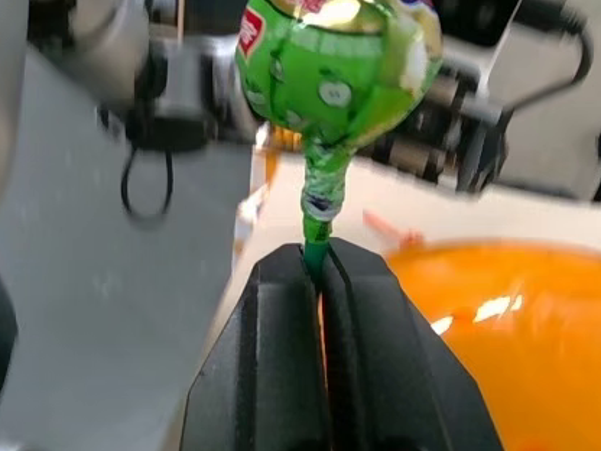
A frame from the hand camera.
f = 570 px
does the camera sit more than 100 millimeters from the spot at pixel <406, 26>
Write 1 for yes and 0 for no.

0

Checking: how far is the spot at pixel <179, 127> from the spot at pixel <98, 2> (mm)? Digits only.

104

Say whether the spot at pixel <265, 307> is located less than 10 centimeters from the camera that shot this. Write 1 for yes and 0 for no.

1

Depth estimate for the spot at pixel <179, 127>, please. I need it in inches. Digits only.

15.0

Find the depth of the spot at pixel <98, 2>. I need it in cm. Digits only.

29.6

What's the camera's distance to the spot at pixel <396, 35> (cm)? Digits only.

8.3

